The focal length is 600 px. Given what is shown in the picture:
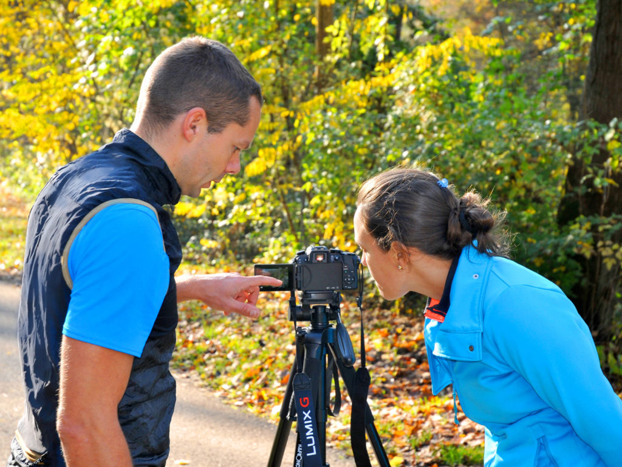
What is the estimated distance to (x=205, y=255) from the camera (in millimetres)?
11508

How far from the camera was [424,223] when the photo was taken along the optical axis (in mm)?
2082

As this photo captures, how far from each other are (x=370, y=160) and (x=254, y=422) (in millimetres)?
3425

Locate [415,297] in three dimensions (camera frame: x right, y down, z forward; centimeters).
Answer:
(130, 79, 748)

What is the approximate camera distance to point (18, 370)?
5910 millimetres

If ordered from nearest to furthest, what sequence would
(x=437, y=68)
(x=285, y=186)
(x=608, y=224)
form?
(x=608, y=224), (x=437, y=68), (x=285, y=186)

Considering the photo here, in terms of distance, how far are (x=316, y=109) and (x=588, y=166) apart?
3247 millimetres

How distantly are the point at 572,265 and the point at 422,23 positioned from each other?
6.44 metres

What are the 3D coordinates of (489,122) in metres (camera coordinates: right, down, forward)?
(1.76, -1.09, 5.93)

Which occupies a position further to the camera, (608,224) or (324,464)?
(608,224)

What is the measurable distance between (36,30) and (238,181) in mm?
5752

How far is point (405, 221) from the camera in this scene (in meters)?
2.08

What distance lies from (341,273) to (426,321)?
63 centimetres

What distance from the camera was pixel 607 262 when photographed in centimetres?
533

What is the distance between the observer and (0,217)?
56.9ft

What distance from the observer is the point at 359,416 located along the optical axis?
267 cm

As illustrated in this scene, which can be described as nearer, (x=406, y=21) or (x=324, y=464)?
(x=324, y=464)

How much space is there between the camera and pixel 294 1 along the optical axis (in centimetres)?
862

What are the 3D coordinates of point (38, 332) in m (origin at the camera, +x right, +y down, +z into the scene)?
(-0.69, 0.25, 1.52)

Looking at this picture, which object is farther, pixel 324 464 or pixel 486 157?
pixel 486 157

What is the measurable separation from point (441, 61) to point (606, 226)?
2.65 m

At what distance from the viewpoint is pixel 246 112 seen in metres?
1.83

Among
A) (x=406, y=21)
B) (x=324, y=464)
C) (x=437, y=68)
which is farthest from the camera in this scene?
(x=406, y=21)
